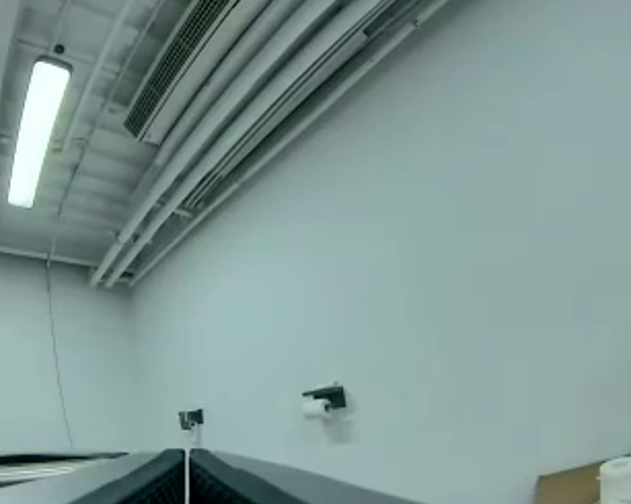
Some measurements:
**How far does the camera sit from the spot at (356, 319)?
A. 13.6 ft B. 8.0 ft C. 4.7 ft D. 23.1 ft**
C

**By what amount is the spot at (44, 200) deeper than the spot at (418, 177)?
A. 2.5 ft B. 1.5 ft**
B

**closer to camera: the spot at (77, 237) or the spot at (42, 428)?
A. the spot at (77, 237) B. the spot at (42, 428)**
B

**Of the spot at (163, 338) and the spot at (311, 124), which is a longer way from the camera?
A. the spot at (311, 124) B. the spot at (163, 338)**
B

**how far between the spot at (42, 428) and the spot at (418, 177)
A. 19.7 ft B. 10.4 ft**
B

